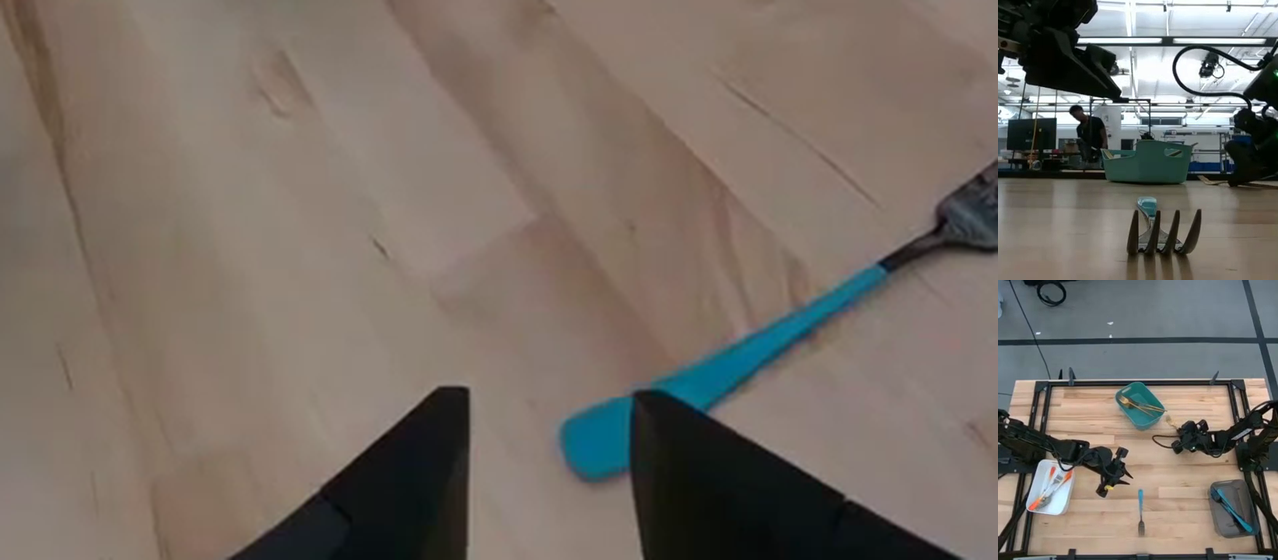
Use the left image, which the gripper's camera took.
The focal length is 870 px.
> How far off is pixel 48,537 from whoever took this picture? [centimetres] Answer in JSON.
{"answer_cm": 22.8}
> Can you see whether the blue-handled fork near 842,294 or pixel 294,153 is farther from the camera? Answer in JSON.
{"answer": "pixel 294,153"}
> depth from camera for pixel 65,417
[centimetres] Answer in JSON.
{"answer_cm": 24.9}
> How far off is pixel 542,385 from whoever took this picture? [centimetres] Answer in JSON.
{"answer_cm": 23.1}
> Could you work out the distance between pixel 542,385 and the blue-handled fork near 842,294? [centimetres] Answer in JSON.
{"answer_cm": 8.2}
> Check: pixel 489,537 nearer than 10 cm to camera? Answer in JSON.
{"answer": false}
